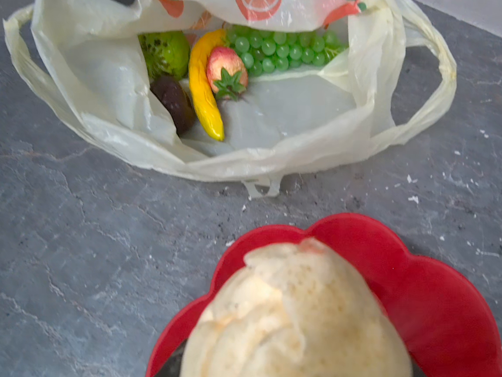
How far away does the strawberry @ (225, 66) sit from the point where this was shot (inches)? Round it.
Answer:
The depth is 14 inches.
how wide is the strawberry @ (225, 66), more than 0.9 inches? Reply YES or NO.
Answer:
YES.
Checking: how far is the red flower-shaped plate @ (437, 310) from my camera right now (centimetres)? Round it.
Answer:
Around 24 centimetres.
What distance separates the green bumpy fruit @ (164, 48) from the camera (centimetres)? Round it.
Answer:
I'd estimate 35 centimetres.
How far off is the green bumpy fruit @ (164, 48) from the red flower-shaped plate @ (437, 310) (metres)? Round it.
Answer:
The distance is about 0.39 metres.
